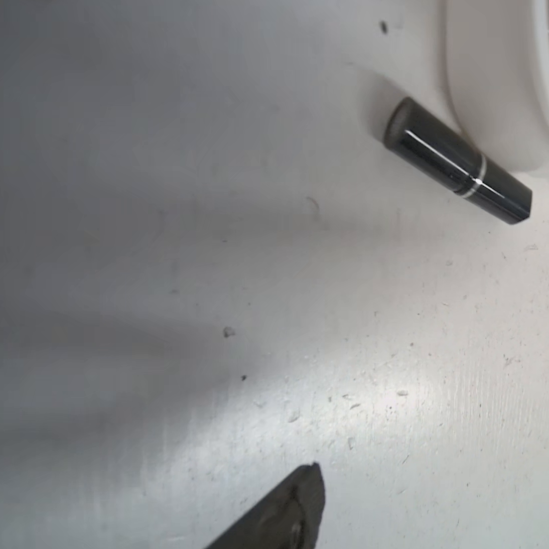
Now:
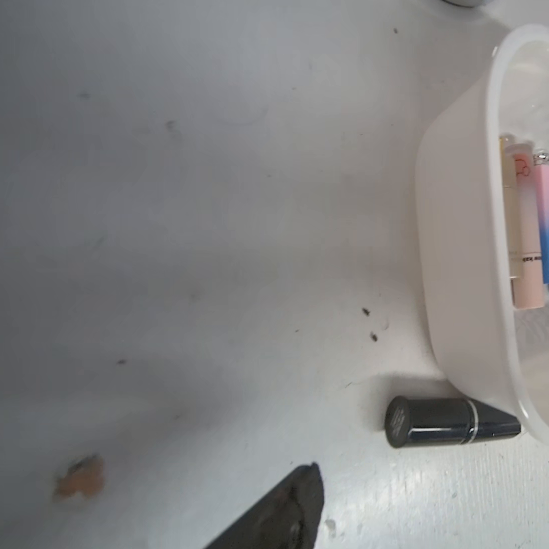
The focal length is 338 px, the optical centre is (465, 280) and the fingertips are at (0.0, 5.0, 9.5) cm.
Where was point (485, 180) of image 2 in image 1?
out of view
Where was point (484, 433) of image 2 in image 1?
[487, 194]
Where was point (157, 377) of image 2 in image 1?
out of view
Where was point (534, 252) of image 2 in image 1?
out of view
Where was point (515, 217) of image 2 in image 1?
out of view
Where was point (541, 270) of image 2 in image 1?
out of view
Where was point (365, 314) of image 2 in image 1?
out of view
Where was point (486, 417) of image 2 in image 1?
[493, 177]
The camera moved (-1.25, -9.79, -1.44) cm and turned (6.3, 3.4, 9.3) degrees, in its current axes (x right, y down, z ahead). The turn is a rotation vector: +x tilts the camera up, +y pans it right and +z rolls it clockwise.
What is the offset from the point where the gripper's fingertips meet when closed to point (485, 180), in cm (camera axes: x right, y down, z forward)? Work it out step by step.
Match in image 1: out of view, so can't triangulate
Depth ≈ 12.8 cm
Right of the camera ≈ 0.8 cm
Down from the camera ≈ -3.6 cm
From the fingertips = (right, down, depth) - fingertips = (0.8, -3.6, 12.8) - (0.0, 5.0, 9.5) = (0.8, -8.6, 3.3) cm
Is that point where the fingertips would close? no
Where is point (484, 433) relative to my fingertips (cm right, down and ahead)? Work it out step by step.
Match in image 1: (487, 194)
Lens distortion: small
Corrected for the turn = (487, 194) rotated by (-6.3, -3.4, -9.3) degrees = (456, 232)
Parallax in y = 232 - 433 = -201 px
Pixels from centre = 232 - 280 = -48 px
Depth = (focal length * move down - pixels from centre * move ahead) / parallax = (338 * (-9.79) - (-48) * (-1.44)) / (-201) = (-3309.02 - 69.12) / (-201) = -3378.14 / (-201) = 16.8 cm
Right of the camera ≈ 0.9 cm
Down from the camera ≈ 7.1 cm
From the fingertips = (right, down, depth) - fingertips = (0.9, 7.1, 16.8) - (0.0, 5.0, 9.5) = (0.9, 2.1, 7.3) cm
Is that point where the fingertips would close? no
